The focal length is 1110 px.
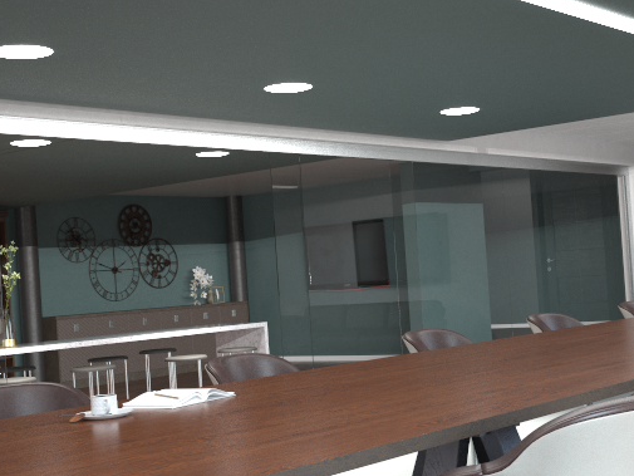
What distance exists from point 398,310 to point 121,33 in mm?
4233

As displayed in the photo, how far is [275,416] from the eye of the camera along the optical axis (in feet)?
8.66

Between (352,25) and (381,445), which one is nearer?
(381,445)

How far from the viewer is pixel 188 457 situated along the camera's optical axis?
2092mm

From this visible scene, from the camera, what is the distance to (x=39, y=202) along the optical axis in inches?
469

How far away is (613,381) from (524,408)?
51 cm

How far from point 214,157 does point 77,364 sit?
4744mm

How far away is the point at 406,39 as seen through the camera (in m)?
4.81

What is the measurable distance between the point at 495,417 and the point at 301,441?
442 mm

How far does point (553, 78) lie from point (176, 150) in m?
3.15

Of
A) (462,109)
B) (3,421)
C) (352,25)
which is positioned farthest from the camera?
(462,109)

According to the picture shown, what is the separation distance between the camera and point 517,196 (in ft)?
31.4

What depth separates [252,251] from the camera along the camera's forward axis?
589 inches

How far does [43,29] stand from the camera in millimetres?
4283

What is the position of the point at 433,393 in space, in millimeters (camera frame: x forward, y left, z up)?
(2876, -304, -405)

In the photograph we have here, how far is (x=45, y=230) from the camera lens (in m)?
12.9

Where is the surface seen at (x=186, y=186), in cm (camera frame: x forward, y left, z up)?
(1316, 152, 60)

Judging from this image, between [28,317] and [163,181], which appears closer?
[163,181]

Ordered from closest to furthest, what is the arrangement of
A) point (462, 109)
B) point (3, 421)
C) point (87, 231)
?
point (3, 421) < point (462, 109) < point (87, 231)

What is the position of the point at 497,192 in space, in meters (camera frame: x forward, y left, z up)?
(9.34, -1.53, 0.38)

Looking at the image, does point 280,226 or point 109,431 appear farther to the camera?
point 280,226

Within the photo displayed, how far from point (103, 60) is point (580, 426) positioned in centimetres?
343

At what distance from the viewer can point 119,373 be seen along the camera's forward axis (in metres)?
13.1
